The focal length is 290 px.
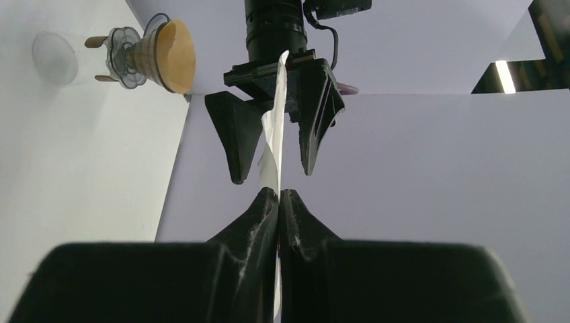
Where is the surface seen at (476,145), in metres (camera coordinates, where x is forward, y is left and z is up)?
(0.853, -0.574, 0.043)

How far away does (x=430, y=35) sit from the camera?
75.3 centimetres

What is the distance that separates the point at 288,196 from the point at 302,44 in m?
0.18

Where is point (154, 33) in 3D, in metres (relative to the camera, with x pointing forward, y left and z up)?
(0.413, 0.185, 0.181)

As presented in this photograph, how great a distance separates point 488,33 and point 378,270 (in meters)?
0.94

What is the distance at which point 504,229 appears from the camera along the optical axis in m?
0.74

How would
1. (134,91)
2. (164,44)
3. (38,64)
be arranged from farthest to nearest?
(134,91)
(38,64)
(164,44)

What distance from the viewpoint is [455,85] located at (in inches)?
36.13

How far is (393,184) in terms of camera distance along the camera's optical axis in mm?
813

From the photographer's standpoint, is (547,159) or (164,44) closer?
(164,44)

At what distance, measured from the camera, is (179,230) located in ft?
2.74

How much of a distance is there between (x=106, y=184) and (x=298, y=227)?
0.64 m

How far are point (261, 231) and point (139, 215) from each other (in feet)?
2.45

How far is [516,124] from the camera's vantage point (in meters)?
0.88

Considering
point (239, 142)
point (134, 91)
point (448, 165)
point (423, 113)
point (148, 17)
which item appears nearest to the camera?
point (239, 142)

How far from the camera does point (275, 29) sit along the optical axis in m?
0.25

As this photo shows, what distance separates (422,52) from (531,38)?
53.8 cm

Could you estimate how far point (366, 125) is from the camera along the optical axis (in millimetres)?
911

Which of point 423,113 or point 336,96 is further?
point 423,113

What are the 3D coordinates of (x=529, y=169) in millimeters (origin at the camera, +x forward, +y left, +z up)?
(808, -695, -26)

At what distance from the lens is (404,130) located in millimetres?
894

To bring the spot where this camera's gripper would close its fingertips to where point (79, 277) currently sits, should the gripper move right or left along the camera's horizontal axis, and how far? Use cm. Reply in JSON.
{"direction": "left", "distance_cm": 2.0}

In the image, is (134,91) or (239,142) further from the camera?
(134,91)

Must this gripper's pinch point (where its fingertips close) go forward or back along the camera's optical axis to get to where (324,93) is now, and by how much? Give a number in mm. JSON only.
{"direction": "forward", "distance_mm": 77}

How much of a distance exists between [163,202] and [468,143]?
0.92m

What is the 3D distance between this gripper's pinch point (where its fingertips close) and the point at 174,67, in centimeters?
36.5

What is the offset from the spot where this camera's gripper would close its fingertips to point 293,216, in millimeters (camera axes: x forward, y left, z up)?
(-45, -6, -2)
